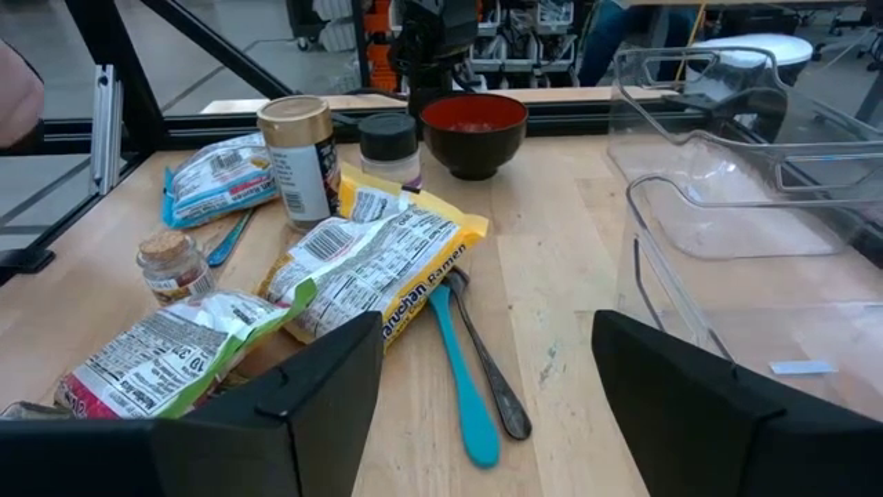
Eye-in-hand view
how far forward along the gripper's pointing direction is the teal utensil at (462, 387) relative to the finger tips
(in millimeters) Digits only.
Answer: 129
